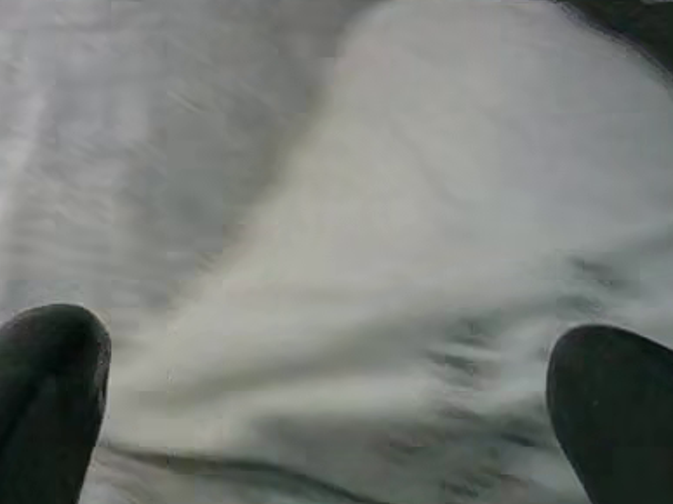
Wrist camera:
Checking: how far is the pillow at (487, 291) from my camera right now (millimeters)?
It's roughly 309 millimeters from the lens.
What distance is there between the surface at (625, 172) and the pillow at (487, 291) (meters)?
I get 0.123 meters.
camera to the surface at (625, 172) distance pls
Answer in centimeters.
Estimated at 38.0 centimeters.
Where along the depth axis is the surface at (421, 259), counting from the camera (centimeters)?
That's 32.2 centimeters.
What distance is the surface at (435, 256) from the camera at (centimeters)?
That's 32.2 centimeters.
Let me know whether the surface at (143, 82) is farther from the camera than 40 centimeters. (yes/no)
yes
